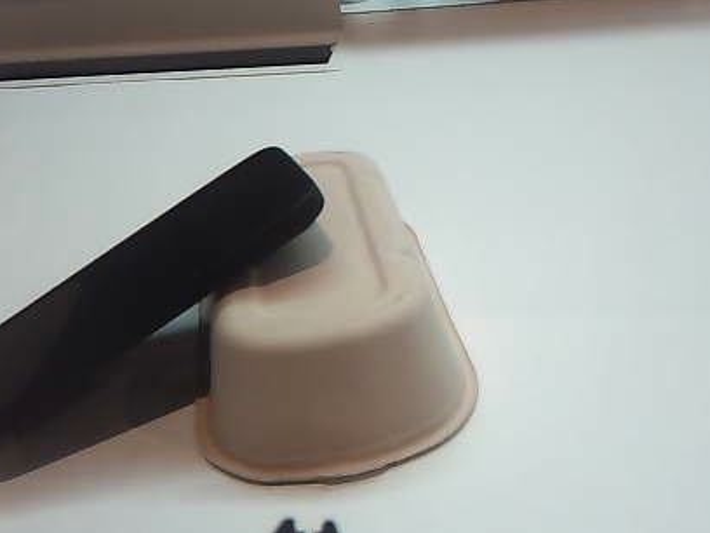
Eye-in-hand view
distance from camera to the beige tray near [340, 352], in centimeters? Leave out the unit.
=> 28.1
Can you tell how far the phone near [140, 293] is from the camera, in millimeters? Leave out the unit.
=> 312
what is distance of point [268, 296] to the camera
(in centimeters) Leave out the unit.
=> 30.2
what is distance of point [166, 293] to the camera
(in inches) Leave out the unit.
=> 12.0
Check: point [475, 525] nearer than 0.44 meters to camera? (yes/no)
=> Yes
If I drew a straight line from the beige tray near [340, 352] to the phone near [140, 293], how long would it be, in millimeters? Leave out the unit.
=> 87
